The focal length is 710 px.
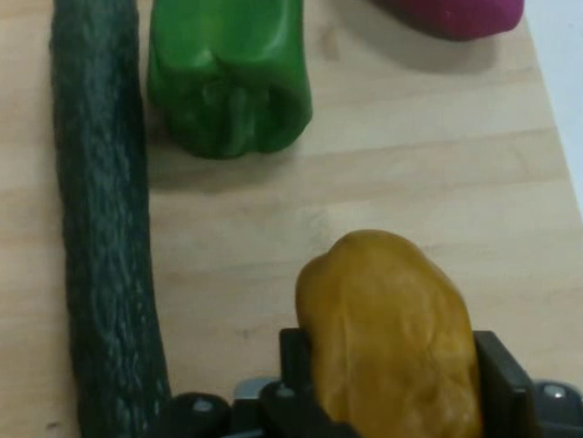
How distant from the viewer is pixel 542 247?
29.9cm

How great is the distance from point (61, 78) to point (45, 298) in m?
0.095

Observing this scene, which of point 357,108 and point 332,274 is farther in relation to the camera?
point 357,108

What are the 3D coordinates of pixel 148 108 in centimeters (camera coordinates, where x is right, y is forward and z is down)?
(-6.7, 33.3, -5.2)

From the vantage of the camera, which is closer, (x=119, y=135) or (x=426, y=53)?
(x=119, y=135)

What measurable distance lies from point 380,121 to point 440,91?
3.1 cm

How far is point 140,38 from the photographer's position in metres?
0.346

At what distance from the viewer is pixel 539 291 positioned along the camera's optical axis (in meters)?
0.292

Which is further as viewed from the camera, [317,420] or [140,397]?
[140,397]

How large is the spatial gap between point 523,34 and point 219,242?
172mm

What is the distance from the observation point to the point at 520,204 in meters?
0.307

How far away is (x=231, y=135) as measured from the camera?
30.6 centimetres

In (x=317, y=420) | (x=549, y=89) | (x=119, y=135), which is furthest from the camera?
(x=549, y=89)

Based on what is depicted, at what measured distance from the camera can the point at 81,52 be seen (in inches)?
12.13

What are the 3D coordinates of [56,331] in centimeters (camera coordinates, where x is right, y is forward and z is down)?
(-9.8, 29.3, 4.7)

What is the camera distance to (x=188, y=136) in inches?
12.17

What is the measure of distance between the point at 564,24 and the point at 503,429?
0.258 metres

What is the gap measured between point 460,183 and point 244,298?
0.106m

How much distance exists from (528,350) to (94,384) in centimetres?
16.8

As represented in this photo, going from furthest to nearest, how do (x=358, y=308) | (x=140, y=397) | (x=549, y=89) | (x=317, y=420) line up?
(x=549, y=89), (x=140, y=397), (x=358, y=308), (x=317, y=420)

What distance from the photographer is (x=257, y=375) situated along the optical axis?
283 mm

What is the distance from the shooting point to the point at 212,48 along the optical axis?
0.276 m

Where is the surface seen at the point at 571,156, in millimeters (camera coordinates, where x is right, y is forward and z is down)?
(125, 324, -28)
